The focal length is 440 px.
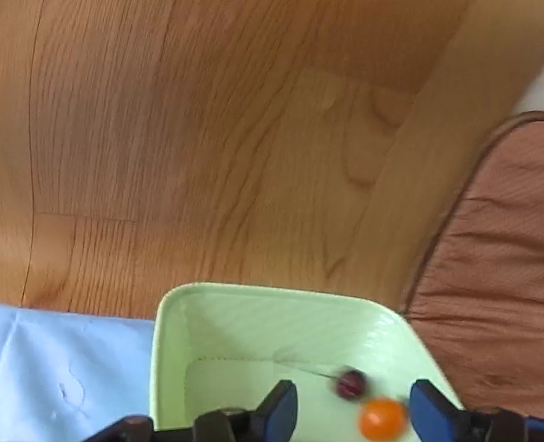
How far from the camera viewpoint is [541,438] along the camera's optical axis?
2.91 inches

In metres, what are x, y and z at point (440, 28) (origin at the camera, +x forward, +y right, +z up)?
(0.264, 0.107, 0.136)

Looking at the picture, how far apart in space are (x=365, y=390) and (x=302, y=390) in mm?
45

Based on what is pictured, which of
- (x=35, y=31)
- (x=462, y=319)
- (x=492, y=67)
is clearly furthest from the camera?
(x=462, y=319)

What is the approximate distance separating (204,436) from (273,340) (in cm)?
21.8

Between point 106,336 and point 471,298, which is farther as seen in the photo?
point 471,298

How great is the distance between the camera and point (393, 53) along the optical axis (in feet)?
0.907

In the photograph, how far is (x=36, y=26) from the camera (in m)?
0.239

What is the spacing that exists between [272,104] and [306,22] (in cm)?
6.2

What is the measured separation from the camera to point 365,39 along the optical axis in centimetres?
26.9

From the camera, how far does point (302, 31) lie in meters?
0.264

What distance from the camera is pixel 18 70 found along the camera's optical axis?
253 mm

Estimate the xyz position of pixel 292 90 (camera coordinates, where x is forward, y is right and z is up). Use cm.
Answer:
(29.0, 1.1, 8.8)

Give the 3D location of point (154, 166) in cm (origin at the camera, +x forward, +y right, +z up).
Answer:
(31.2, -8.6, 4.1)

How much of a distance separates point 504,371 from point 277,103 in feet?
0.975

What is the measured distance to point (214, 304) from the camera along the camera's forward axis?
28.7cm

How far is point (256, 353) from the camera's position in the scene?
29.9cm

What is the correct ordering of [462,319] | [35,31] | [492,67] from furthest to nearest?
[462,319], [492,67], [35,31]

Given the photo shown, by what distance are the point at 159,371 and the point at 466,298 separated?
0.309 m

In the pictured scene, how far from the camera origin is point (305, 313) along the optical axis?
11.90 inches

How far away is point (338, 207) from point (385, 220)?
4.5 centimetres

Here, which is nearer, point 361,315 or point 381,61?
point 381,61
